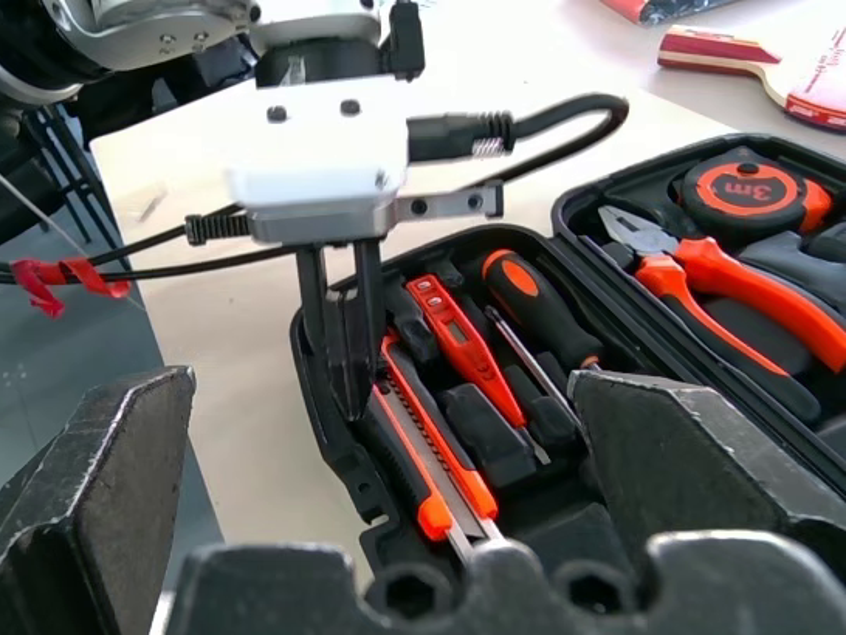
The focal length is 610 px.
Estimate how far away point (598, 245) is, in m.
0.29
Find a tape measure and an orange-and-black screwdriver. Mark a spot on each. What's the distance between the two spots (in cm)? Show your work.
Tape measure: at (741, 197), depth ~ 28.3 cm
Orange-and-black screwdriver: at (530, 301), depth ~ 27.4 cm
Offset across the image ~ 11.4 cm
Depth offset = 28.3 - 27.4 = 0.9 cm
Straight-line distance = sqrt(offset across the image**2 + depth offset**2) = sqrt(11.4**2 + 0.9**2) = 11.4 cm
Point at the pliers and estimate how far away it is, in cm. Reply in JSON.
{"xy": [676, 267], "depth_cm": 25.7}
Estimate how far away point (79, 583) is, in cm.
6.2
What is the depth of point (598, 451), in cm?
9.5
